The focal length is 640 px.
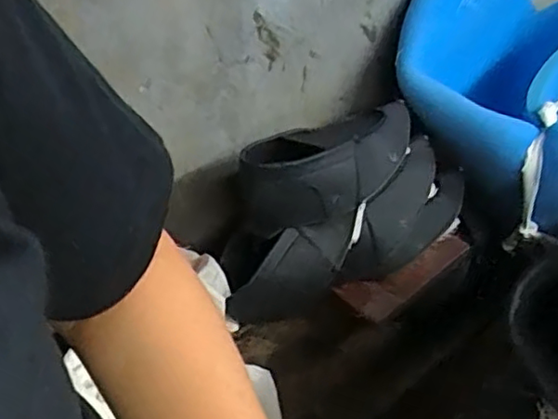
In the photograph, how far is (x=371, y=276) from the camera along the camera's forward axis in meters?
0.800

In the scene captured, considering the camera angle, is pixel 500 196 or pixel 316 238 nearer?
pixel 316 238

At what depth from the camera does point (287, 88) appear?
0.897 metres

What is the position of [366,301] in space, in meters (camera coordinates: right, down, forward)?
(0.109, 0.115, 0.793)

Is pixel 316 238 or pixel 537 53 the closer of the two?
pixel 316 238

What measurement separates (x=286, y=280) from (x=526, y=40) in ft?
2.105

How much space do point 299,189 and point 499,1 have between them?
556 millimetres

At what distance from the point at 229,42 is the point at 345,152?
0.206m

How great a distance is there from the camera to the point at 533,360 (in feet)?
1.132

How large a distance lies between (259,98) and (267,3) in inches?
5.05

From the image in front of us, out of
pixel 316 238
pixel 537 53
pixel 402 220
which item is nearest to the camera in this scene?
pixel 316 238

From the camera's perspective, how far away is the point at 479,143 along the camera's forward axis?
85.0 cm

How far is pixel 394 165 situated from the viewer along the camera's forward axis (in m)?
0.798

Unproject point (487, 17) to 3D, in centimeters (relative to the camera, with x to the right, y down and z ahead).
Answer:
(33.7, -30.9, 103.1)

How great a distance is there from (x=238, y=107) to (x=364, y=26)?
25.5cm

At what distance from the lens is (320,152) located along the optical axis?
28.23 inches

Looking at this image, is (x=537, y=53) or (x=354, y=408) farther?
(x=537, y=53)

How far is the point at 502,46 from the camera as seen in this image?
1071 millimetres

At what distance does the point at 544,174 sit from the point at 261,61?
0.390m

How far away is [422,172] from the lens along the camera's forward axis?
832mm

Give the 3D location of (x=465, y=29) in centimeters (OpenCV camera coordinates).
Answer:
(29.6, -28.5, 101.3)

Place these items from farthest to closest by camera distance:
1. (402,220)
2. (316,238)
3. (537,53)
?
(537,53)
(402,220)
(316,238)

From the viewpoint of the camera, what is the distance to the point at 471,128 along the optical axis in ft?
2.799
